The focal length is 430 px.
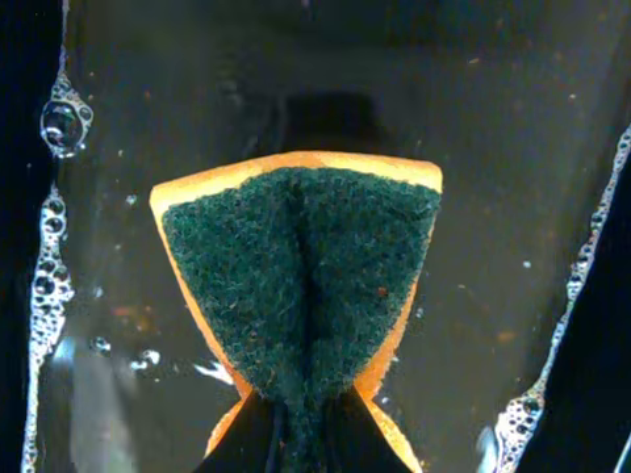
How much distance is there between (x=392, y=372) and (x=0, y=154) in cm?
13.9

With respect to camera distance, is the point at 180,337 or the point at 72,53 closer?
the point at 72,53

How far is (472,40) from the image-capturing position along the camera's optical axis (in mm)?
128

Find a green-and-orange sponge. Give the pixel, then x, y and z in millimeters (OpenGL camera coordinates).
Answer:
(300, 281), at (-3, -9, -81)

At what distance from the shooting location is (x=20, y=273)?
0.432ft

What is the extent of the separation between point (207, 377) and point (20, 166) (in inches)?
3.57

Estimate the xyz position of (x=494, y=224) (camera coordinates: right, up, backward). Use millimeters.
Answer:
(58, 4, -140)

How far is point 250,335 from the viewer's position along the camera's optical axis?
0.255 ft

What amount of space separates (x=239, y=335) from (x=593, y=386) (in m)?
0.12

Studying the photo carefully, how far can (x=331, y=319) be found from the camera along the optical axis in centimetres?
8.0

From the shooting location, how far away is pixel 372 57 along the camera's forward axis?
0.13 metres

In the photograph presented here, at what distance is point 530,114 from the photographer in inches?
5.22

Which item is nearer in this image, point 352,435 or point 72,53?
point 352,435

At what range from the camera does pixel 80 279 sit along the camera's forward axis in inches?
5.57

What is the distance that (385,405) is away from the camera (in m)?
0.15

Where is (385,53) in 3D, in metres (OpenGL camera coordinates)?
(0.021, 0.055, -0.129)

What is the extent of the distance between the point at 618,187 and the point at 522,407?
81 millimetres
